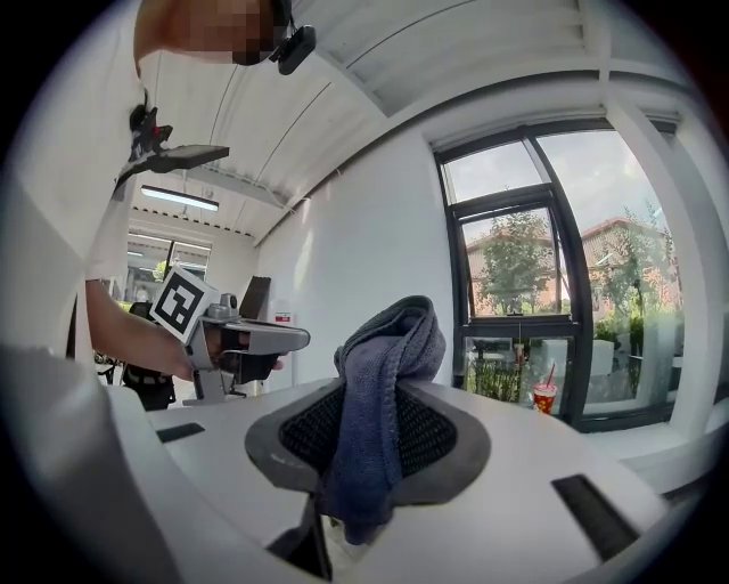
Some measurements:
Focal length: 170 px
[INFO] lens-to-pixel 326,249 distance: 163.4 centimetres
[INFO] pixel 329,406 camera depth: 8.2 centimetres
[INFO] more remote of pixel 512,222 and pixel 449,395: Pixel 512,222
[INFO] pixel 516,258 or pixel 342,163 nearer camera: Pixel 516,258
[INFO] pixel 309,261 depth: 182.7 centimetres
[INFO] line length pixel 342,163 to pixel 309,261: 118.1 centimetres
